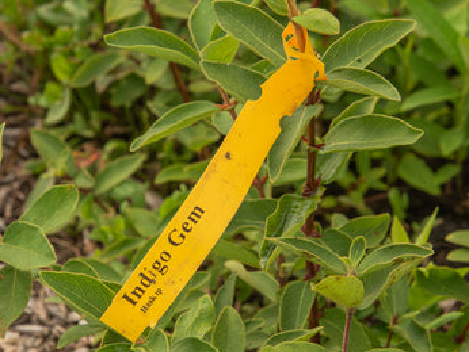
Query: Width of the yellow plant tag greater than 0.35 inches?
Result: Yes
